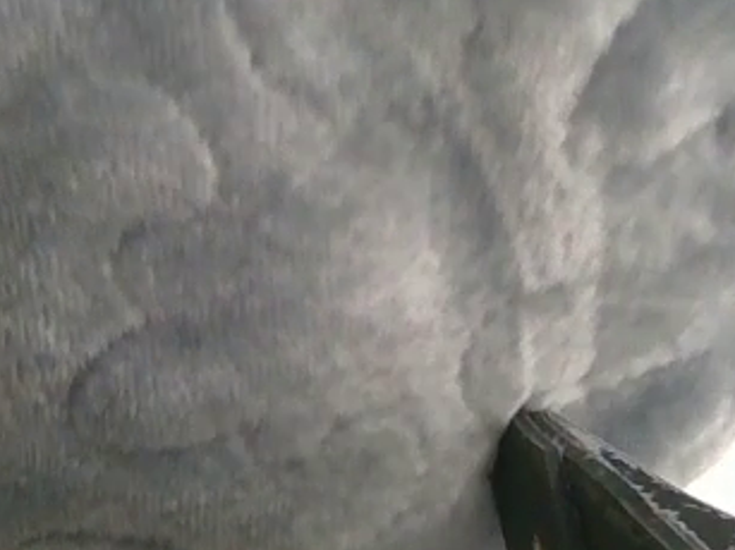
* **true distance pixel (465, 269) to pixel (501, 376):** 0.017 meters
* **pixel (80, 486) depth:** 0.130 meters
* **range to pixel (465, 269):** 0.140 meters
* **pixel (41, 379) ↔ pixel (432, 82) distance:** 0.061 meters
